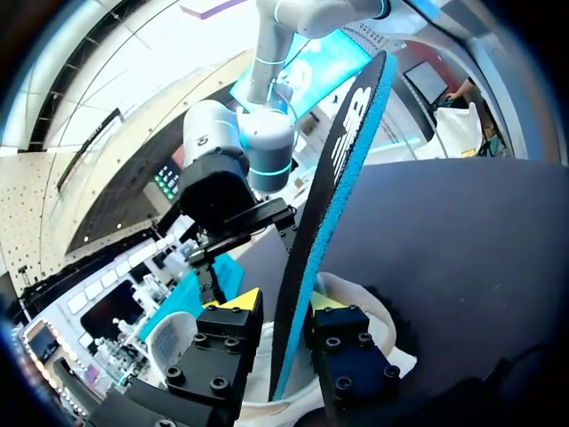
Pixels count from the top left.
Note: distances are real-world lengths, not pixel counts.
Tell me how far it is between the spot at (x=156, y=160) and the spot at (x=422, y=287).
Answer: 730.0 cm
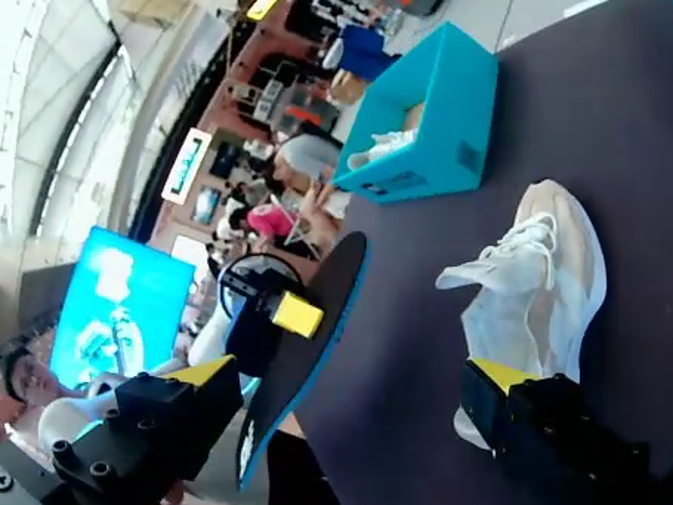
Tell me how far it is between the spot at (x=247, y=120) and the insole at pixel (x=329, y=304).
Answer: 727.5 cm
